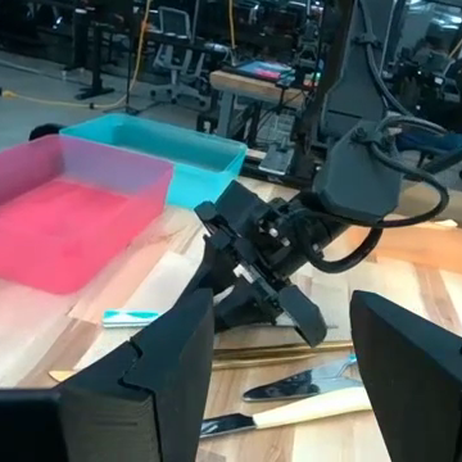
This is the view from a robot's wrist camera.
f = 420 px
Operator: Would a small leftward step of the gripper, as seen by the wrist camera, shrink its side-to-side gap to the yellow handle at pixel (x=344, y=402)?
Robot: no
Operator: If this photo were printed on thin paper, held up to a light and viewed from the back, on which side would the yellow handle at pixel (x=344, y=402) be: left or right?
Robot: left
